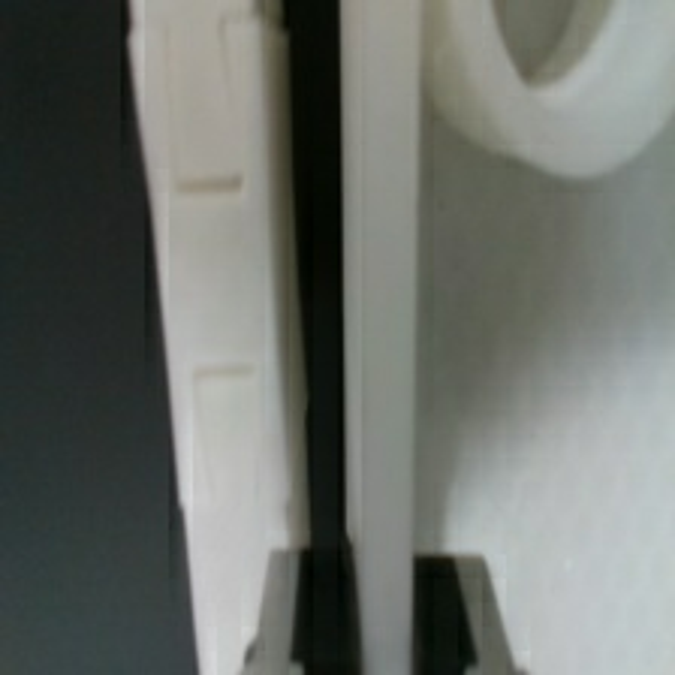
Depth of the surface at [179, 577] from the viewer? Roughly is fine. approximately 13 centimetres
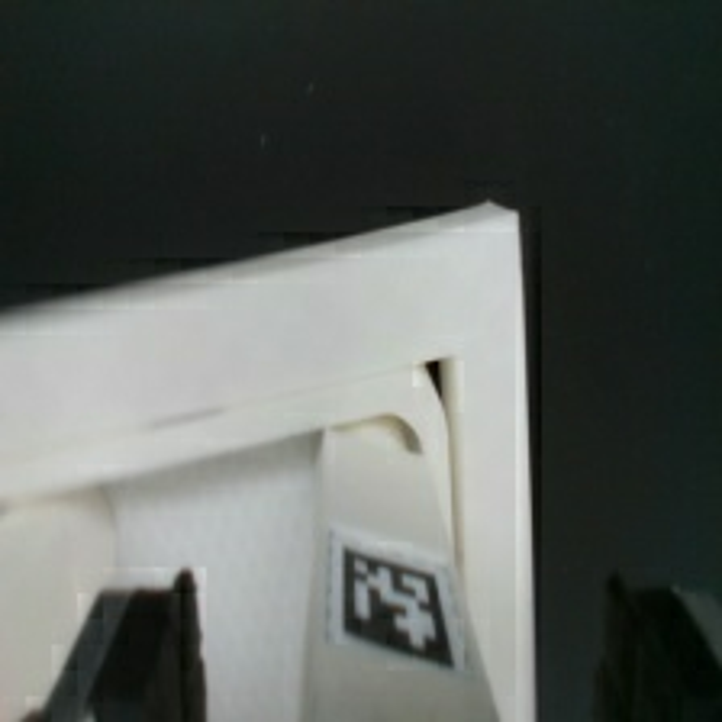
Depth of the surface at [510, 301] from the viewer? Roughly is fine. approximately 14 centimetres
